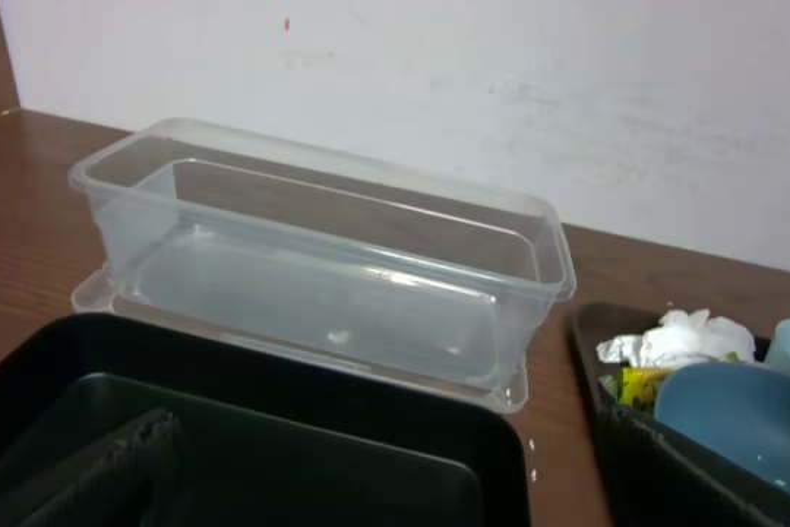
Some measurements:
Where, left or right, would the light-blue bowl near (749, 410) be in a top-bottom flipped copy of the picture? -> right
The light-blue bowl near (749, 410) lands on which side, left or right, if the image is flipped top-to-bottom? -> right
